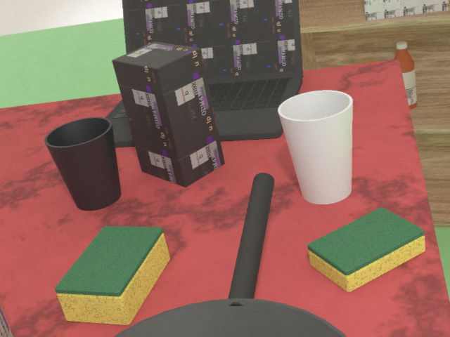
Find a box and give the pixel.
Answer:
(170, 111)

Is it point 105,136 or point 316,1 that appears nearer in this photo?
point 105,136

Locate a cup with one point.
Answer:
(320,143)

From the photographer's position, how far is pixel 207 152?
90.0cm

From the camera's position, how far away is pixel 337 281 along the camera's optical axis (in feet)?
2.161

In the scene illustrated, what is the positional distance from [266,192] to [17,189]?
0.424 metres

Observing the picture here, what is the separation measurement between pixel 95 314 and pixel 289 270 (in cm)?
19.0

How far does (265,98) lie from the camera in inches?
41.99

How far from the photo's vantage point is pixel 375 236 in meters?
0.675

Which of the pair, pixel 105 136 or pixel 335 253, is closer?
pixel 335 253

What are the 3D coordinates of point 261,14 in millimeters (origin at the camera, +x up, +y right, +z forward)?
(246, 58, 1134)

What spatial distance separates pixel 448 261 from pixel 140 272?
1.507 m

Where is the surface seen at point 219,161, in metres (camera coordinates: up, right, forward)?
(0.009, -0.007, 0.919)

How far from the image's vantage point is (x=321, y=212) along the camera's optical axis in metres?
0.780

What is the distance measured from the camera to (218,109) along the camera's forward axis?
3.490 feet

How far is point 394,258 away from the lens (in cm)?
66.3

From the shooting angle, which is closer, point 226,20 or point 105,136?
point 105,136

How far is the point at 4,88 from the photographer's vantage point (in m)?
4.215

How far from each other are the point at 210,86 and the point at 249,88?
0.237ft
